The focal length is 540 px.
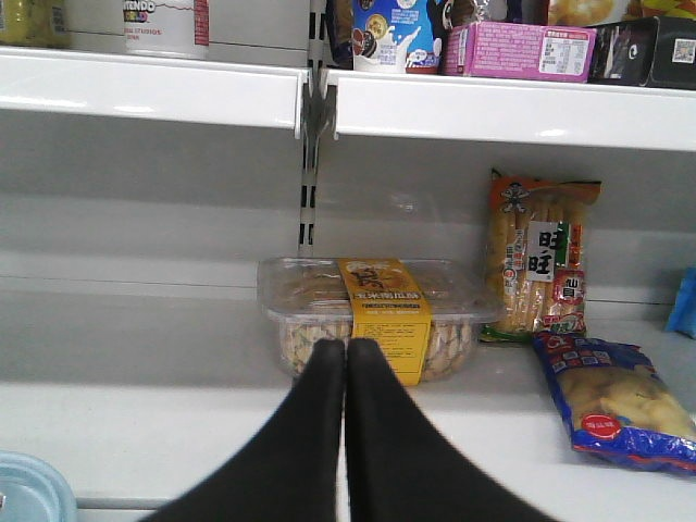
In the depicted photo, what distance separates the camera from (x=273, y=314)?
0.49 metres

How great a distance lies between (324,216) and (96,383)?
314 mm

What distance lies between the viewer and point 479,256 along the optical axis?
703 millimetres

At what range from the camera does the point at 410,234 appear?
691mm

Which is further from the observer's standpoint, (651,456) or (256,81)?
(651,456)

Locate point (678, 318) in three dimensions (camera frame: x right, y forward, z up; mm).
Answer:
(416, 689, -91)

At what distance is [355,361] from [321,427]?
2.4 cm

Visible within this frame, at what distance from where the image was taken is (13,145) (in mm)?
634

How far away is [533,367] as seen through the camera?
591 millimetres

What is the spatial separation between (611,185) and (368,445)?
698mm

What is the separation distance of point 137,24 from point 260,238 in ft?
1.24

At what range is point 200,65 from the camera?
29.4 centimetres

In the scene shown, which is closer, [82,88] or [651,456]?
[82,88]

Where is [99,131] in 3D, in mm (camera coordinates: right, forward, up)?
(-293, 634, 136)

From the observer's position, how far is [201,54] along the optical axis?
351 mm

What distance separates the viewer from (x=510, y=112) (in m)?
0.28

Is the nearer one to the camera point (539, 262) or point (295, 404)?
point (295, 404)

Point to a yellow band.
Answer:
(375, 314)
